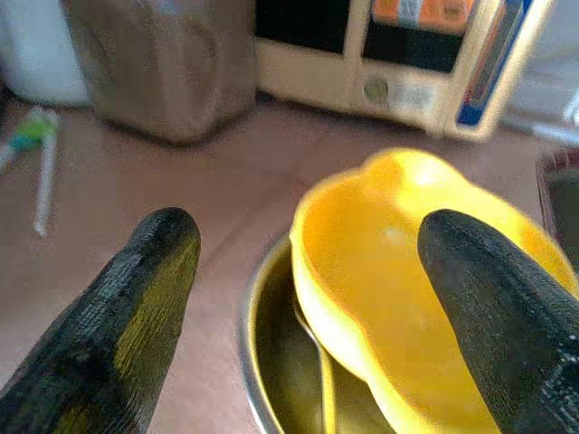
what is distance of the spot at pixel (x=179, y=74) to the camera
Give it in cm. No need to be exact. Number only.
25
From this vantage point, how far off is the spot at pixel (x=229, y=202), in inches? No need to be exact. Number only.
10
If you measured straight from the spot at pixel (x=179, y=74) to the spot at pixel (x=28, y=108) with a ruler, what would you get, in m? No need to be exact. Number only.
0.17
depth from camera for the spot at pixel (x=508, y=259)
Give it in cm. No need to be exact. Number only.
7
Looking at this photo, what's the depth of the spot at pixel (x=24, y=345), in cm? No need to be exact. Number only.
16
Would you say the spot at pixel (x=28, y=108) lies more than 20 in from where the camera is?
no
